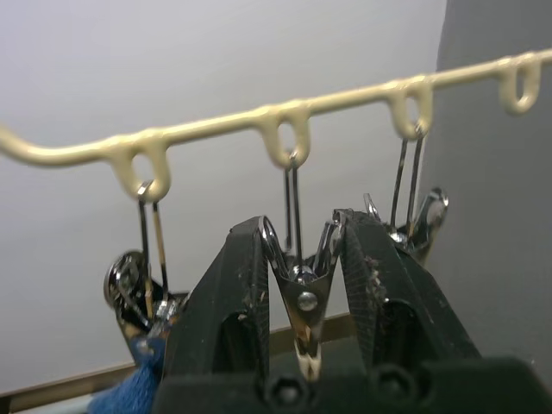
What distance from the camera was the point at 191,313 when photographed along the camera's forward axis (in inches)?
2.62

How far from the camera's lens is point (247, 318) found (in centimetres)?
6.6

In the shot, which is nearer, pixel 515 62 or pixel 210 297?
pixel 210 297

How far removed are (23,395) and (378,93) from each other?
1.179 metres

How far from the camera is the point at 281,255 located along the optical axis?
0.101 metres

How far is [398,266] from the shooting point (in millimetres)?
74

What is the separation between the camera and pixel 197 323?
6.5 cm

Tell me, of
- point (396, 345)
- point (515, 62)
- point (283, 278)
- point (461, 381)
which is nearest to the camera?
point (461, 381)

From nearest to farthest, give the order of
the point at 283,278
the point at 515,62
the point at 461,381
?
the point at 461,381 < the point at 283,278 < the point at 515,62

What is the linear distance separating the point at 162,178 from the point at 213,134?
31 mm

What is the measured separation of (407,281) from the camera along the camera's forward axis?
0.230ft

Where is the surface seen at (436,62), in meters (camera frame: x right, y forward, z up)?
(0.378, 0.823, 0.346)

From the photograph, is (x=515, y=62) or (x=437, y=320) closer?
(x=437, y=320)

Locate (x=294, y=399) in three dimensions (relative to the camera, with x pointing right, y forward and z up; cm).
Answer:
(0.2, 4.7, -2.7)

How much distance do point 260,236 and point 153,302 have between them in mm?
96

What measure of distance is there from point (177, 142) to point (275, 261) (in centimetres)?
7.2

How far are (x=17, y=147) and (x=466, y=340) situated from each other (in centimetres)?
16.3

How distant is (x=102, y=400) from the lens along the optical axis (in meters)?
0.145

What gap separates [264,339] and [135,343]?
11.0 centimetres

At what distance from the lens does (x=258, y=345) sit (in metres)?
0.067

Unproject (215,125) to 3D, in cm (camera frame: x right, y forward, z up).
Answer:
(-2.8, 14.2, 3.3)

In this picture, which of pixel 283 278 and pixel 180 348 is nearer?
pixel 180 348

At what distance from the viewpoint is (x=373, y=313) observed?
68 millimetres
